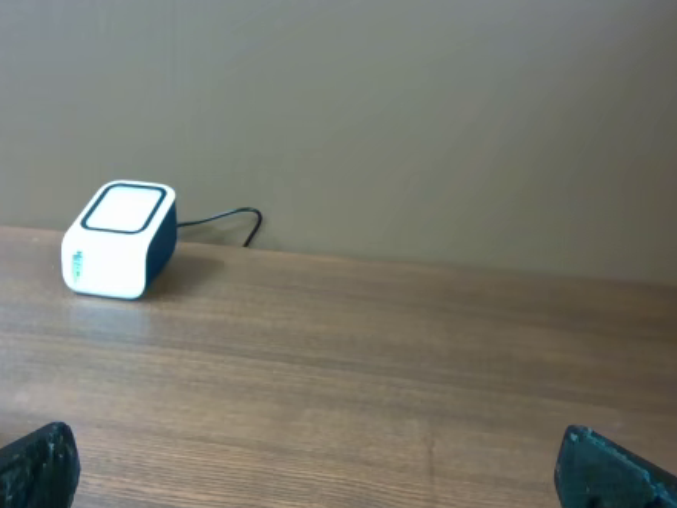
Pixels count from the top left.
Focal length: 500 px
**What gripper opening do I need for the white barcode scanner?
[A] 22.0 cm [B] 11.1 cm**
[B]

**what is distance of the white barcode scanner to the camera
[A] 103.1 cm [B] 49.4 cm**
[B]

